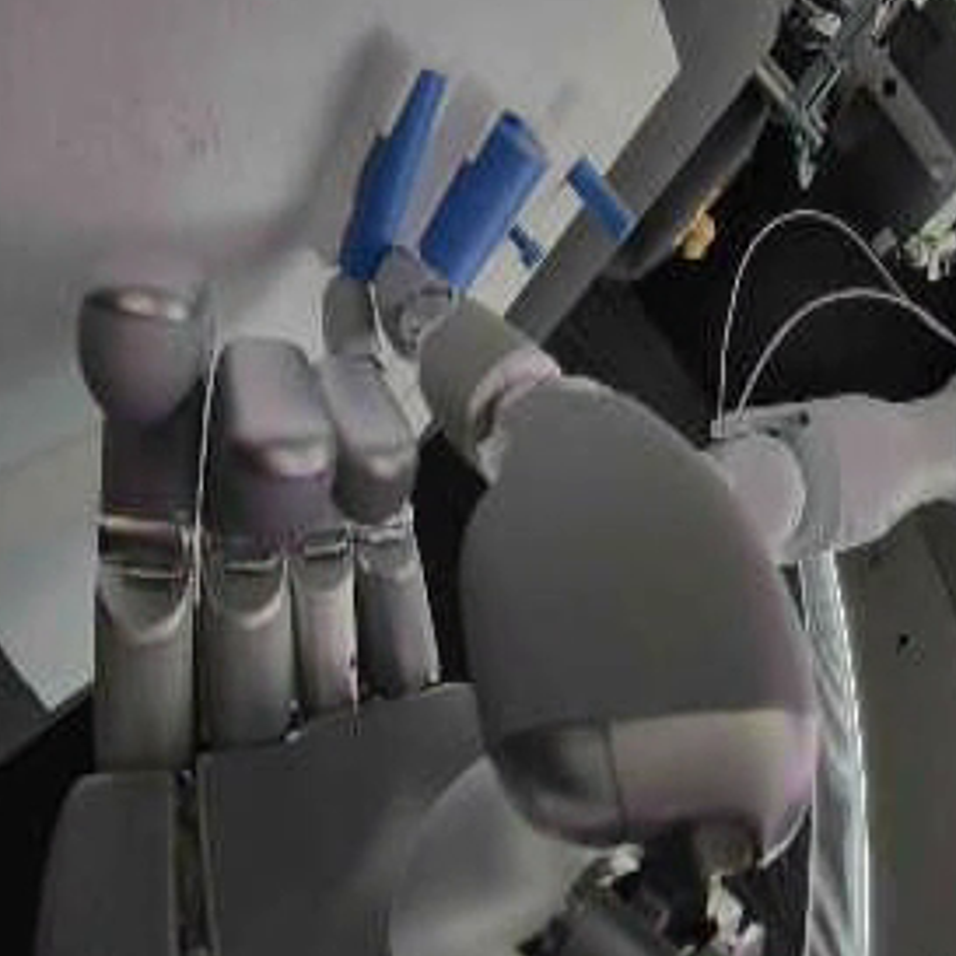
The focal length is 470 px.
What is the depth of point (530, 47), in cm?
14.7
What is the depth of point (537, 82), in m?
0.166
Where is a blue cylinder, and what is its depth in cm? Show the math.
Pixel: (492, 190)
Edges: (455, 183), (514, 219)
Size in pixels = sqrt((514 - 455)**2 + (219 - 183)**2) = 69 px
Real size ~ 2.2 cm
Depth = focal length * real size / size in pixels = 470 * 2.2 / 69 = 15.0 cm
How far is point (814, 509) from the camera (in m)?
0.329
